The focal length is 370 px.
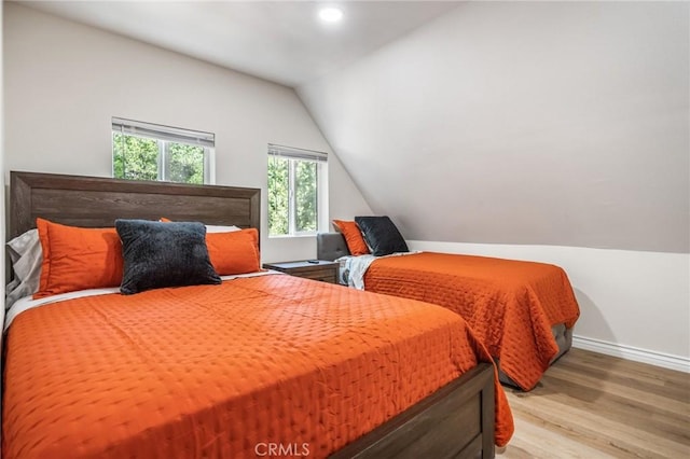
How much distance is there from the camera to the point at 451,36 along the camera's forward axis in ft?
8.22

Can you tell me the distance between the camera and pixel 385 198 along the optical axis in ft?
13.9

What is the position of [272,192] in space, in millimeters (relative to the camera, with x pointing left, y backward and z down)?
(720, -3637, -368)

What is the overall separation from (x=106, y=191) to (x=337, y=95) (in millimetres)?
2111

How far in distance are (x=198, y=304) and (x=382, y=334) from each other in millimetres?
840

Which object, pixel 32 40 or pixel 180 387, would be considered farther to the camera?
pixel 32 40

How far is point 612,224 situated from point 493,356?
1.49 metres

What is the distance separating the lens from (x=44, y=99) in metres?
2.39

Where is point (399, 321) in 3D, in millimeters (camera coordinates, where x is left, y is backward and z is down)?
(-196, -1325, 332)

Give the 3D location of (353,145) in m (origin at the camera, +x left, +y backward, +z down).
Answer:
(-0.08, -3.86, -0.88)

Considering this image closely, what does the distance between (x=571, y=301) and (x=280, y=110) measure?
3061 mm

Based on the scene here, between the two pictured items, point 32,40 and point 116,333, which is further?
point 32,40

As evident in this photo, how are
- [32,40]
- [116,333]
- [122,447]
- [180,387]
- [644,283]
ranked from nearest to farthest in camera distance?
[122,447] < [180,387] < [116,333] < [32,40] < [644,283]

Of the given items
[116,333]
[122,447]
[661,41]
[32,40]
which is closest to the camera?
[122,447]

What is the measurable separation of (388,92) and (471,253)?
1913 millimetres

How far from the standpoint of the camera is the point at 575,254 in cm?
316

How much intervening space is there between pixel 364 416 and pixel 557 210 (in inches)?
107

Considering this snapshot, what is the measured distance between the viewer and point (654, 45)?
1977 millimetres

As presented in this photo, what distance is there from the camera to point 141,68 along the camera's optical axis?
277 cm

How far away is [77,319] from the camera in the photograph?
1.37 m

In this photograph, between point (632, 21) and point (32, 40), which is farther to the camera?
point (32, 40)

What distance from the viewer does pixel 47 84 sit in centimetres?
240

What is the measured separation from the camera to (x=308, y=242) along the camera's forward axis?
384 cm
